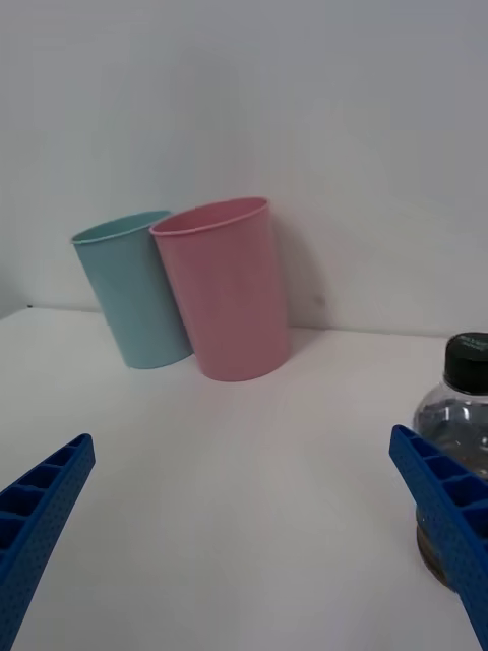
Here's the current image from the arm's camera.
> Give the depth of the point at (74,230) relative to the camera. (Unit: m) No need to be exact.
0.86 m
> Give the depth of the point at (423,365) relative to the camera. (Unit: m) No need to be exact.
0.51 m
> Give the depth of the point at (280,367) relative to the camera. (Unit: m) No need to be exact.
0.57 m
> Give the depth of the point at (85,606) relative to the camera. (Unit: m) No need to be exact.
0.32 m
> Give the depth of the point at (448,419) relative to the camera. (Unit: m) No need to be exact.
0.23 m
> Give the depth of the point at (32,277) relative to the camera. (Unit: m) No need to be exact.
1.07 m
